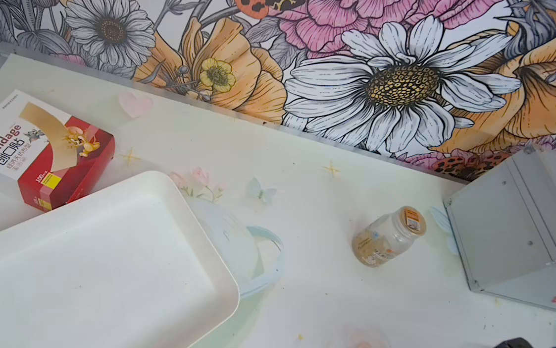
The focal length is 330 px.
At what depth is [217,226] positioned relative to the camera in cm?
43.7

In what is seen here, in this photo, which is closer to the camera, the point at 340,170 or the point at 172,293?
the point at 172,293

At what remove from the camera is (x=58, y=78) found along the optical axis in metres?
0.46

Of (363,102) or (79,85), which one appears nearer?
(79,85)

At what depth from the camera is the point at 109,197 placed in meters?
0.37

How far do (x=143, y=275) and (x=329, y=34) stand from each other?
392 millimetres

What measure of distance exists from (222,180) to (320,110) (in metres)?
0.22

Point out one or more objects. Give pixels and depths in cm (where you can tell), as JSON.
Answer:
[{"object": "small clear jar", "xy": [387, 236]}, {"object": "white tray", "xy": [50, 308], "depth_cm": 30.2}]

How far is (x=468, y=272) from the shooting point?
577mm

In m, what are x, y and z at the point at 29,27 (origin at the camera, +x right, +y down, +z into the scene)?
(-0.379, -0.210, 0.463)

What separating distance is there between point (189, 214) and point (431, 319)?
0.37m

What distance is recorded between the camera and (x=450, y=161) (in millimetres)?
706

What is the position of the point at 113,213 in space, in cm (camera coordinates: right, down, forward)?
(-20.2, 4.5, 38.0)

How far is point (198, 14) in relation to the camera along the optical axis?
0.46m

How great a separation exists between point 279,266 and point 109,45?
0.41 meters

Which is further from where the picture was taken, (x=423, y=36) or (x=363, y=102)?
(x=363, y=102)

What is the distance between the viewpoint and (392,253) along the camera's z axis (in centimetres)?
47.4

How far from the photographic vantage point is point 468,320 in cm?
53.4
